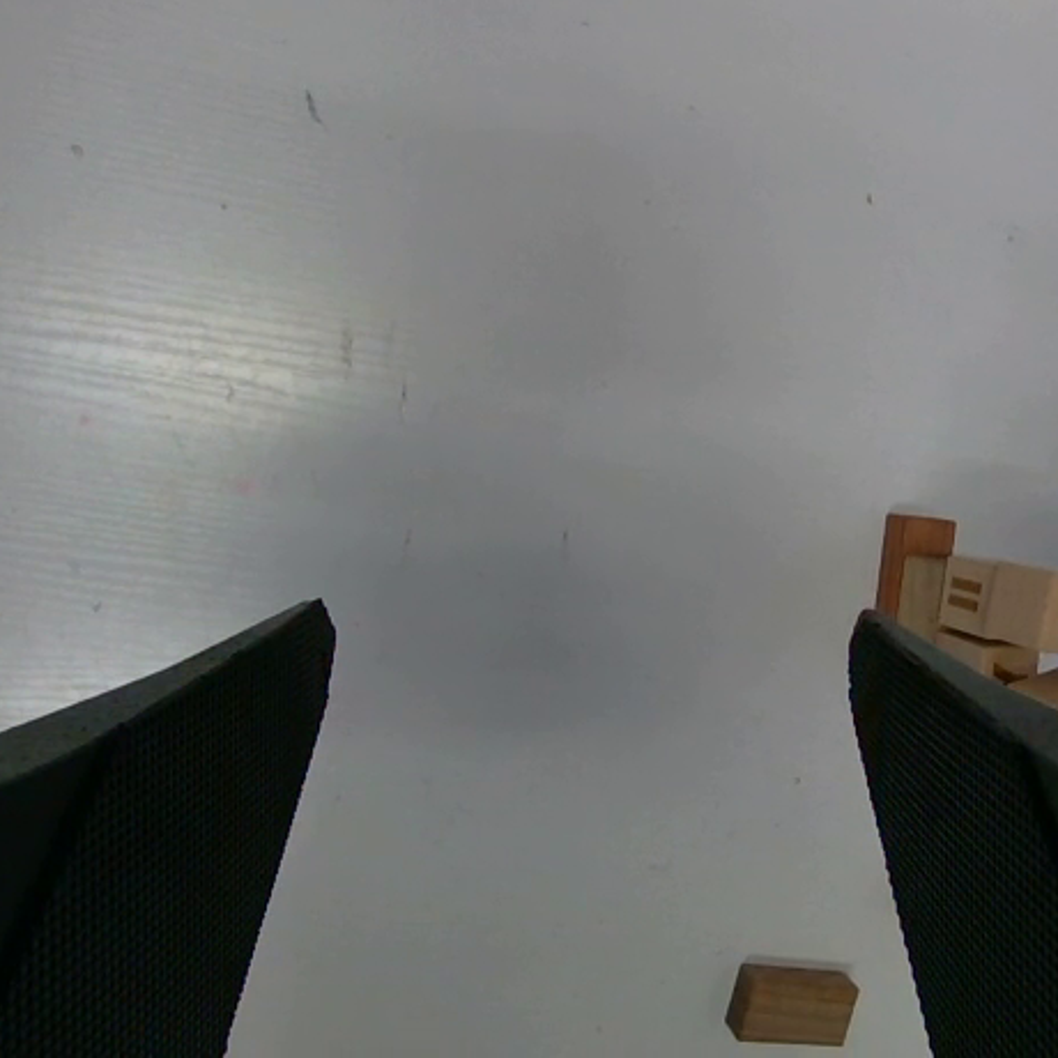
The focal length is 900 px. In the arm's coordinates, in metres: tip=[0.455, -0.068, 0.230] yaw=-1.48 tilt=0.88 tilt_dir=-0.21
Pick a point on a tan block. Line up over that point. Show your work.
Tan block: pixel (923, 585)
Spot straight below the gripper: (427, 526)
Gap right in the image: about 0.214 m
Gap up in the image: about -0.028 m
Image right, in the arm's axes = (cos(yaw), sin(yaw)) = (cos(-1.48), sin(-1.48)) = (0.091, -0.996)
Image up, in the arm's axes = (-sin(yaw), cos(yaw)) = (0.996, 0.091)
Move = gap right * image right + gap up * image up = 0.214 * (0.091, -0.996) + (-0.028) * (0.996, 0.091) = (-0.008, -0.216) m
Target = tip + move = (0.455, -0.068) + (-0.008, -0.216) = (0.447, -0.284) m
Length of the move = sqrt((-0.008)^2 + (-0.216)^2) = 0.216 m
Lined up before moving (within 0.02 m)? 0.216 >= 0.02, so no
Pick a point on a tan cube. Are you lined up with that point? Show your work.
Tan cube: pixel (1033, 608)
Spot straight below the gripper: (427, 526)
Gap right in the image: about 0.215 m
Gap up in the image: about -0.029 m
Image right, in the arm's axes = (cos(yaw), sin(yaw)) = (cos(-1.48), sin(-1.48)) = (0.091, -0.996)
Image up, in the arm's axes = (-sin(yaw), cos(yaw)) = (0.996, 0.091)
Move = gap right * image right + gap up * image up = 0.215 * (0.091, -0.996) + (-0.029) * (0.996, 0.091) = (-0.009, -0.217) m
Target = tip + move = (0.455, -0.068) + (-0.009, -0.217) = (0.446, -0.285) m
Length of the move = sqrt((-0.009)^2 + (-0.217)^2) = 0.217 m
Lined up (within 0.02 m)? 0.217 >= 0.02, so no
